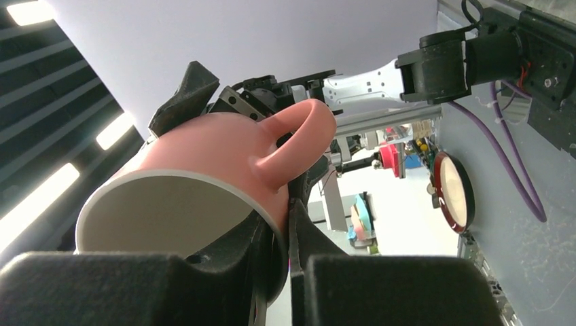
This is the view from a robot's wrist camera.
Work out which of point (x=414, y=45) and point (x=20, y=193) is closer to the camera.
Point (x=414, y=45), I think.

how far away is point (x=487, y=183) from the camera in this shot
It's roughly 56.3 centimeters from the lens.

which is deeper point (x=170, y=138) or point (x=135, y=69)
It would be point (x=135, y=69).

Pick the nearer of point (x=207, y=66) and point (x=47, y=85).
point (x=207, y=66)

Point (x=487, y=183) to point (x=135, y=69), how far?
It's about 84.6 centimeters.

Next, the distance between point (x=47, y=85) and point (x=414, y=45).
It's about 272.3 centimeters.

